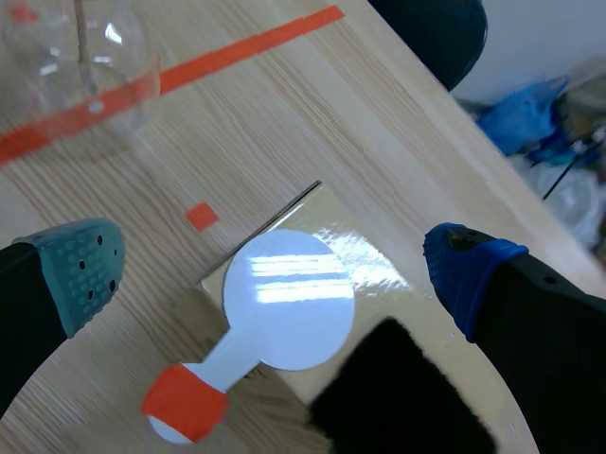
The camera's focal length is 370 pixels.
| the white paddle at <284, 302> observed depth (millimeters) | 181 |
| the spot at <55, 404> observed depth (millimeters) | 212 |
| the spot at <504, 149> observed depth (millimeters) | 1682 |
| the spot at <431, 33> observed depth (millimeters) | 505 |
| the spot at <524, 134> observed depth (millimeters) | 1586 |
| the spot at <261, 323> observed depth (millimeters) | 173 |
